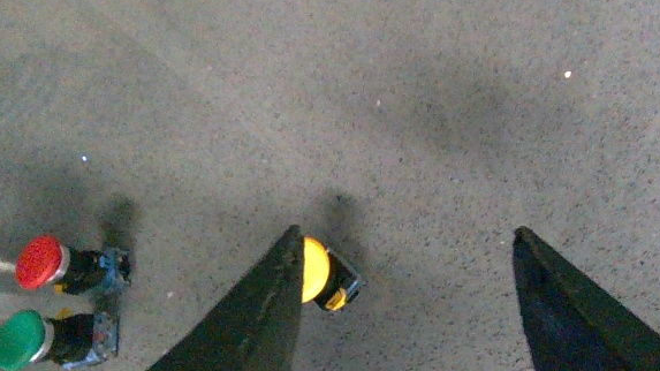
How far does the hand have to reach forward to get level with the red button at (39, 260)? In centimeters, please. Roughly 16.8 centimeters ahead of the tips.
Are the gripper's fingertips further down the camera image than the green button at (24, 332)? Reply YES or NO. NO.
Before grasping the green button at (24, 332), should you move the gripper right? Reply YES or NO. NO.
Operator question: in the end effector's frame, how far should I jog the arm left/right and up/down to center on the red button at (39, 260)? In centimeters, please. It's 25.2 centimeters left and 17.8 centimeters down.
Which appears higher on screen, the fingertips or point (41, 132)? In the picture, point (41, 132) appears higher than the fingertips.
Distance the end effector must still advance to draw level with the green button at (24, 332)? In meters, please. About 0.127 meters, forward only.
